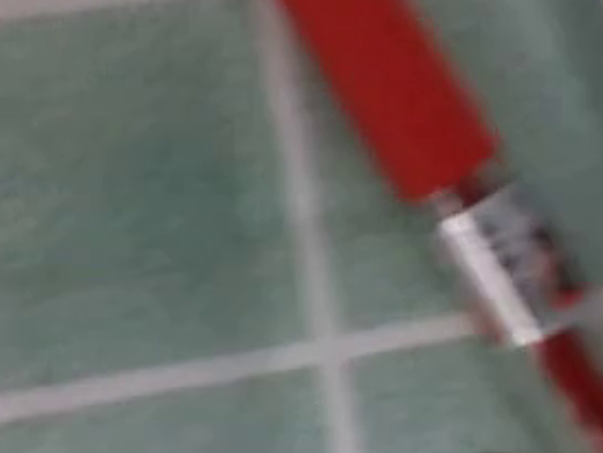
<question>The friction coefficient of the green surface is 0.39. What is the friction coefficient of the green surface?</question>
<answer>0.39</answer>
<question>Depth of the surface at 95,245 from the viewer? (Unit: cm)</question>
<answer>12.6cm</answer>
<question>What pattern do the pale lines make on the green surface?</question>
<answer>A grid, like tiles</answer>
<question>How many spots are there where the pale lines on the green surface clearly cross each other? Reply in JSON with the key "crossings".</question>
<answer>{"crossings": 1}</answer>
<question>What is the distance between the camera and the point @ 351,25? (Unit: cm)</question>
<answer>12.1cm</answer>
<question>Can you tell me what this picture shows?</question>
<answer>A blurry close-up of a green surface crossed by pale lines, with a red object that has a shiny silver part lying diagonally on the right.</answer>
